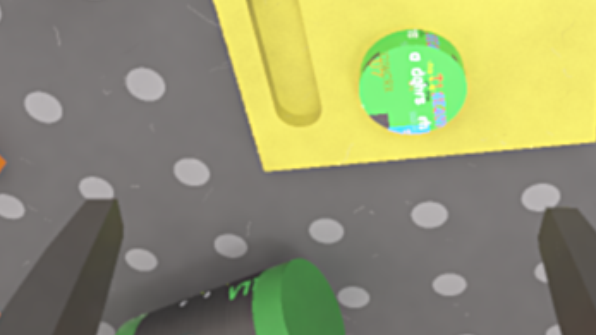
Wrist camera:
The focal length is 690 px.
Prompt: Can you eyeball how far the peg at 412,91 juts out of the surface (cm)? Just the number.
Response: 1.1

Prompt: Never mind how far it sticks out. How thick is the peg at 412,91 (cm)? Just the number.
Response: 3.8

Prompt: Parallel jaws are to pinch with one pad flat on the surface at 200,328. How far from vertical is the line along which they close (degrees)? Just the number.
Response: 71

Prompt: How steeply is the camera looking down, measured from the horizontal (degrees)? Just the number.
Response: 49

